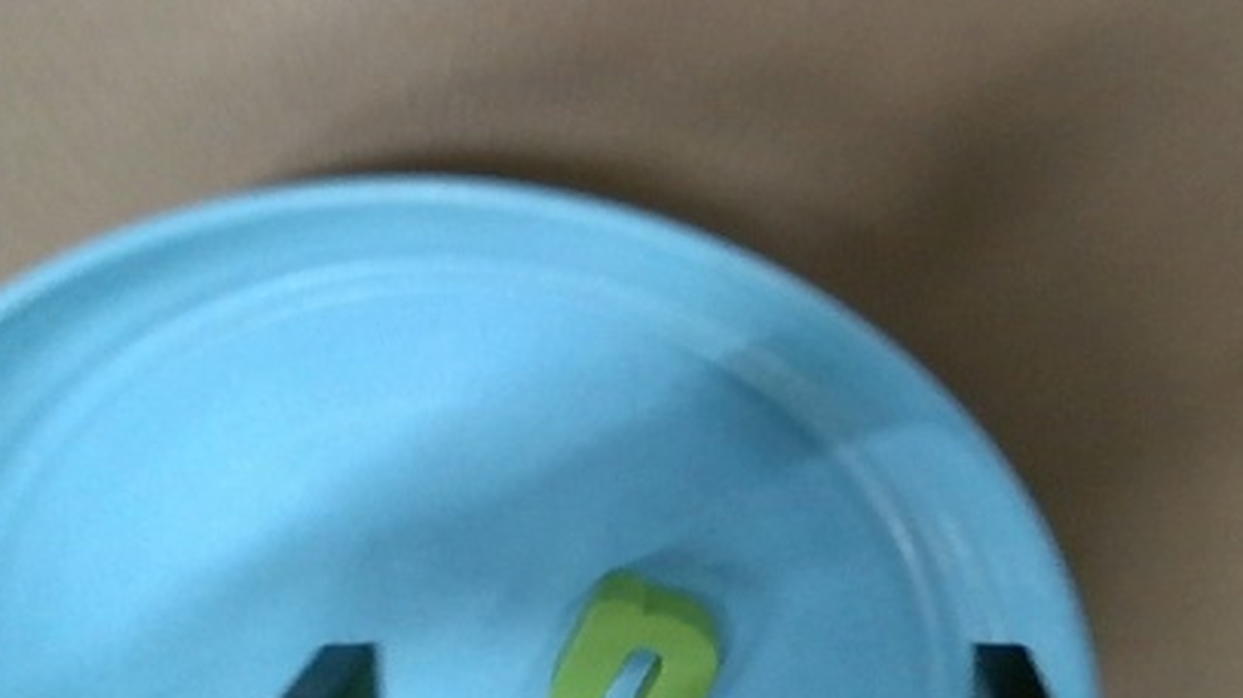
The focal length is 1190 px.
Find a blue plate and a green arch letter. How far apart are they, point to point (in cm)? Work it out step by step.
Blue plate: pixel (274, 424), depth ≈ 17.7 cm
Green arch letter: pixel (629, 619), depth ≈ 18.2 cm
Offset in the image plane ≈ 6.1 cm
Depth offset = 18.2 − 17.7 = 0.5 cm
Distance = √(offset in the image plane² + depth offset²) = √(6.1² + 0.5²) = 6.1 cm
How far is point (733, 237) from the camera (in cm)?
18.1
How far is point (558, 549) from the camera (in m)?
0.185
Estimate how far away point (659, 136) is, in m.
0.176
